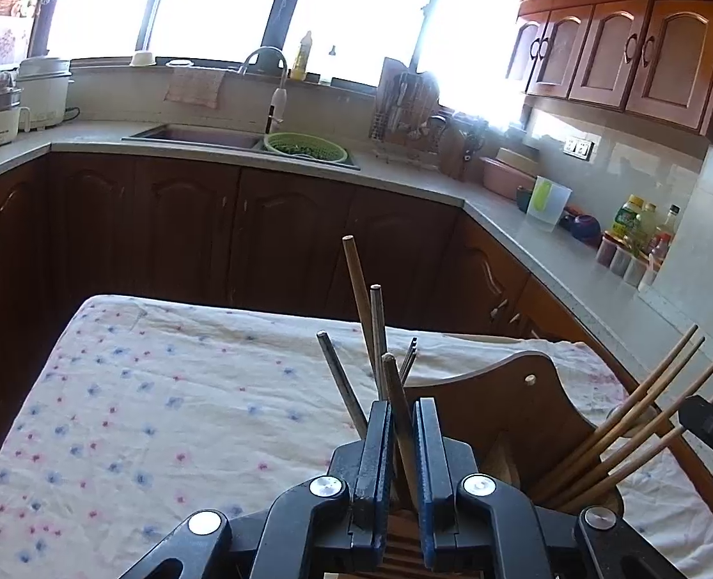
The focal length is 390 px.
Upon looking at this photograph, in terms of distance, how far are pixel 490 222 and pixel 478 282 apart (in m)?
0.17

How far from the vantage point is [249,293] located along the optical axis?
131.5 cm

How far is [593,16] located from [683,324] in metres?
1.08

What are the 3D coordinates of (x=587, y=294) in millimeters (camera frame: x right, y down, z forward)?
(475, 6, 716)

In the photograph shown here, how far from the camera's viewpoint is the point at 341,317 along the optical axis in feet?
4.60

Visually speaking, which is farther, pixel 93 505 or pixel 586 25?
pixel 586 25

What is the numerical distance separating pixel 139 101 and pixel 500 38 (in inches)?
66.47

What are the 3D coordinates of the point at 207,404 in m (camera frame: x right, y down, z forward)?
(-0.143, 0.106, 0.344)

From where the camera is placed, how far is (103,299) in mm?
435

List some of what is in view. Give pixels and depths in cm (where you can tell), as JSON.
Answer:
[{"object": "fork", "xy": [411, 352]}, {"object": "sink", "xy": [194, 135]}, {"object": "grey counter", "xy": [545, 237]}, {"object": "wooden utensil holder", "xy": [481, 397], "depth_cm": 20.4}, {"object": "floral cloth", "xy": [162, 403], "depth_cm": 32.8}, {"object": "wooden chopstick", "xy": [395, 384]}]

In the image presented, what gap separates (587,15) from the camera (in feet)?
3.19

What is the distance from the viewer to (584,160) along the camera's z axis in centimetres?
138.5

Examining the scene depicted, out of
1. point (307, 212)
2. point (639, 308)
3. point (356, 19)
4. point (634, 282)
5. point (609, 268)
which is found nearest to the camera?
point (639, 308)

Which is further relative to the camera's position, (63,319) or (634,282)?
(63,319)

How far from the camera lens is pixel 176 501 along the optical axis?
246mm

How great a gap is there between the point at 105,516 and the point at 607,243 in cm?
122.8

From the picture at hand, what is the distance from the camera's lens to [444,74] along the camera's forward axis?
5.535 feet

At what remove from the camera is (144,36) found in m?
1.39
